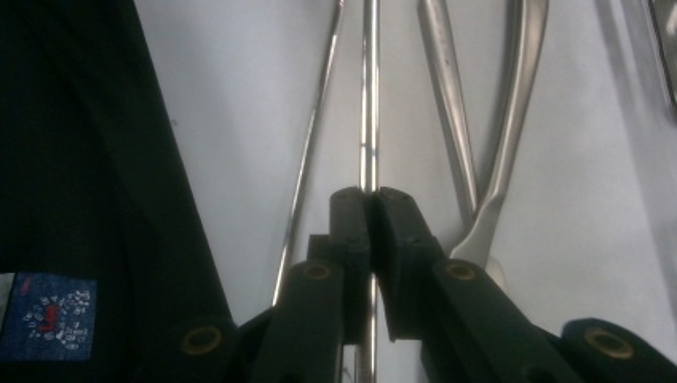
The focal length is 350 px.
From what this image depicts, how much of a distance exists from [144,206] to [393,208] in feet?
0.651

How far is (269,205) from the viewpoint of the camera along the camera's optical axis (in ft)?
0.559

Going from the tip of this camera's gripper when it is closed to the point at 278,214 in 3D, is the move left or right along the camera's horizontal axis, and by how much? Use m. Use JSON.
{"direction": "left", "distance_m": 0.038}

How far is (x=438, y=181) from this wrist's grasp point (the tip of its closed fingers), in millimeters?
75

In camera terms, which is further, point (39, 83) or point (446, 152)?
point (39, 83)

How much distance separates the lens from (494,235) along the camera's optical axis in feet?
0.577

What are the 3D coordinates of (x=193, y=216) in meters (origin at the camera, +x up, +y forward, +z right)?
(-0.012, 0.169, -0.070)

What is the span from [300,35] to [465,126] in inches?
3.62

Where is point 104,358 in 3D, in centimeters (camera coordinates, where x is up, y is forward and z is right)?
(-10.5, 21.7, -14.7)

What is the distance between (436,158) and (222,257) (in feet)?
0.383

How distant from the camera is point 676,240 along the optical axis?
0.180 metres

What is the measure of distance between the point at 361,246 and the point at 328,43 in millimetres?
126

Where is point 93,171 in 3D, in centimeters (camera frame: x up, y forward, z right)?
(1.3, 21.7, -15.4)

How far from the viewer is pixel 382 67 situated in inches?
6.72

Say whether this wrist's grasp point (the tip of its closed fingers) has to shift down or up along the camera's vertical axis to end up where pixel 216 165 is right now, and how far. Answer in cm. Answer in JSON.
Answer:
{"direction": "up", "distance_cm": 1.9}

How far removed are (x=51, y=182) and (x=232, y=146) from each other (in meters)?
0.125

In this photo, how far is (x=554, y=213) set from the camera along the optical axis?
0.581ft

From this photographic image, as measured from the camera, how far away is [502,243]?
0.579 ft

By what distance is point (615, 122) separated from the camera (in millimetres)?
177

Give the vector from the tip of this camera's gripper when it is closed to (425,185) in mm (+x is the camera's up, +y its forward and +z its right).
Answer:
(9, 61, 35)

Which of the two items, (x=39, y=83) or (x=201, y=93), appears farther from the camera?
(x=39, y=83)

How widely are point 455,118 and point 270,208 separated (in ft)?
0.332

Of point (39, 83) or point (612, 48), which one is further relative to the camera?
point (39, 83)

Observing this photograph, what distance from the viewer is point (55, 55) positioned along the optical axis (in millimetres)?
214

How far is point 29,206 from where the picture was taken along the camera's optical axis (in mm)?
200
